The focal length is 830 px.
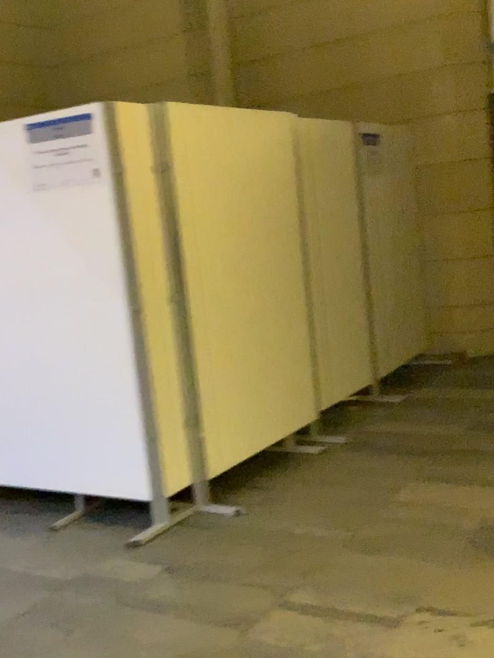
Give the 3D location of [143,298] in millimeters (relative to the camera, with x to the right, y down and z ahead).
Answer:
(-479, -140, 3814)

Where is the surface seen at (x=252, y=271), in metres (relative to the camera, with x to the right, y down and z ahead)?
(0.03, -0.31, 4.52)

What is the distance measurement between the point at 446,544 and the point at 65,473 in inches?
71.0

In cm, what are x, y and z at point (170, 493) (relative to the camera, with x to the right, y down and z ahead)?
(-37, 78, 394)

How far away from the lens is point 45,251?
378 centimetres

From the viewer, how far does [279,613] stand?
2861mm

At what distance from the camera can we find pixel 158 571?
3.32m

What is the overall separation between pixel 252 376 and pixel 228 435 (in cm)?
38

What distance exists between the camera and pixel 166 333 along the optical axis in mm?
3913

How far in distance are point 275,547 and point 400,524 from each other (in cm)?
55

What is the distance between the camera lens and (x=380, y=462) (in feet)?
14.6

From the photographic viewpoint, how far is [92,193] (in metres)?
3.60

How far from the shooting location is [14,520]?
4.03m

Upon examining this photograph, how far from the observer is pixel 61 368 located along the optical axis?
3864 mm

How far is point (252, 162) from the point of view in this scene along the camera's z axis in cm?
453
